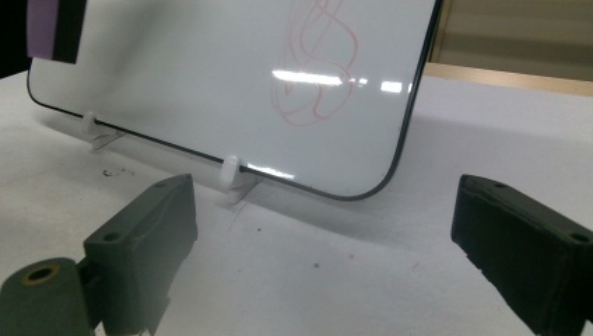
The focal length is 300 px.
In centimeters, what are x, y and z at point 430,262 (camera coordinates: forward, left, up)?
(17.6, -7.9, -5.5)

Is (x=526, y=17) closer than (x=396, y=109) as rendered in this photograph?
No

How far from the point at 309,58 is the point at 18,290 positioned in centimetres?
18.0

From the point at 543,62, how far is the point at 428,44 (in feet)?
4.546

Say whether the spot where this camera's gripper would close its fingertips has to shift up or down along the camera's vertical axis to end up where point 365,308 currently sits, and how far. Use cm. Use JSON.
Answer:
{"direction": "down", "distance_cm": 6.5}

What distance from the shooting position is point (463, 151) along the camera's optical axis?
254mm

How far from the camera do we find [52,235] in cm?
20.9

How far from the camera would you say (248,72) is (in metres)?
0.214

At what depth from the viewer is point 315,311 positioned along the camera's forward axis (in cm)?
15.8

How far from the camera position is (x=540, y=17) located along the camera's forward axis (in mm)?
1100

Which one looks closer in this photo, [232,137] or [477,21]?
[232,137]

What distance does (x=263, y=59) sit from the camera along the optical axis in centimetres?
20.9

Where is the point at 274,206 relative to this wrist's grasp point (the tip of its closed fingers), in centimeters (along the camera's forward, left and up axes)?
(10.6, 2.4, -1.9)

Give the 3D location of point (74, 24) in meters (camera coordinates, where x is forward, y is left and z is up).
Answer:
(0.206, 0.151, 0.099)

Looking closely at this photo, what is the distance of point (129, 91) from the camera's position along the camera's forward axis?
26.1cm

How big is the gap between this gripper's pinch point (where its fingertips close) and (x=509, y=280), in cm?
6.1

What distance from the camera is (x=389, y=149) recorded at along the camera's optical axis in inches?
6.87

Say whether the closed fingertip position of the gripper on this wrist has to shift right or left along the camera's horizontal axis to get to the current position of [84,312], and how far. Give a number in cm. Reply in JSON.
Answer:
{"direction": "left", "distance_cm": 4.8}

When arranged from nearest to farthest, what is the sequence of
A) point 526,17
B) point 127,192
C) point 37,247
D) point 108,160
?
point 37,247 < point 127,192 < point 108,160 < point 526,17

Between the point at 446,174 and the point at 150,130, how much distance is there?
0.785 ft

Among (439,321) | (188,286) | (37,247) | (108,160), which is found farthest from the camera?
(108,160)

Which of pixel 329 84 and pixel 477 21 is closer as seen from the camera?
pixel 329 84

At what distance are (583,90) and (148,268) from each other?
489mm

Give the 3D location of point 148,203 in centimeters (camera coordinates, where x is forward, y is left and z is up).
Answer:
(7.5, 3.6, -0.9)

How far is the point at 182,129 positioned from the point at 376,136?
0.481 feet

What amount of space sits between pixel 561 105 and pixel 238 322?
35.5cm

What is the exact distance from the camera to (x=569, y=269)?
61 millimetres
